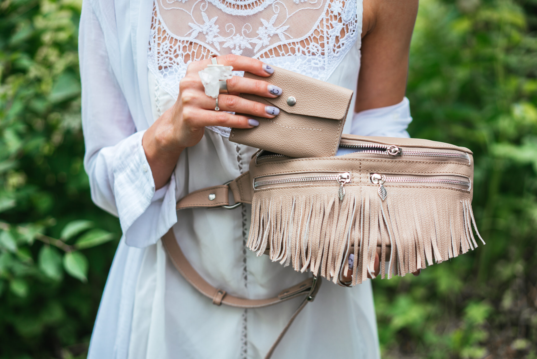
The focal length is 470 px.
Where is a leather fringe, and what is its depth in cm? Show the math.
Pixel: (360, 232)
Edges: (250, 232), (478, 232)
Apparent size = 478 - 250 = 228 px
Real size ≈ 20.6 cm
Distance = focal length * real size / apparent size = 470 * 20.6 / 228 = 42.5 cm
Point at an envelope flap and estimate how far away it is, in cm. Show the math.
Pixel: (306, 95)
Edges: (244, 76), (347, 107)
Apparent size = sqrt((347 - 244)^2 + (107 - 76)^2) = 108 px
Real size ≈ 9.8 cm
Distance = focal length * real size / apparent size = 470 * 9.8 / 108 = 42.6 cm
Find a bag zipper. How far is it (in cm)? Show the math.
Pixel: (405, 151)
Edges: (339, 146), (469, 156)
Apparent size = sqrt((469 - 339)^2 + (156 - 146)^2) = 130 px
Real size ≈ 12.1 cm
Distance = focal length * real size / apparent size = 470 * 12.1 / 130 = 43.7 cm
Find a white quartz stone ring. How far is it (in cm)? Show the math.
Pixel: (215, 79)
Edges: (215, 109), (216, 58)
Apparent size = sqrt((216 - 215)^2 + (109 - 58)^2) = 51 px
Real size ≈ 4.5 cm
Distance = focal length * real size / apparent size = 470 * 4.5 / 51 = 41.5 cm
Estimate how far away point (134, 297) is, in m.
0.586
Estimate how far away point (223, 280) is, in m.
0.562
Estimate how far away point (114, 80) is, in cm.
55.8
